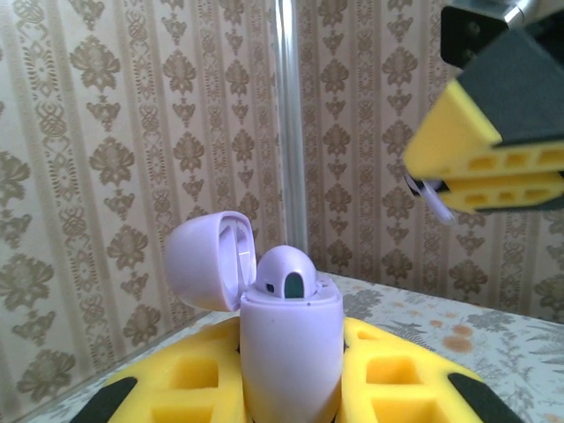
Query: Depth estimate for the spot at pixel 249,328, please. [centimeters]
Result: 6.0 centimeters
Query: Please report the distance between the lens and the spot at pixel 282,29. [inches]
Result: 29.9 inches
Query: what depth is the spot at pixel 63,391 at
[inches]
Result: 18.7 inches
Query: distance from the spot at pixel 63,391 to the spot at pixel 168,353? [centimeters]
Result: 54.4 centimeters
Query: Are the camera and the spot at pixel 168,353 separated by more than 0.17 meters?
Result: no
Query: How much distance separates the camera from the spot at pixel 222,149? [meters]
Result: 0.680 meters
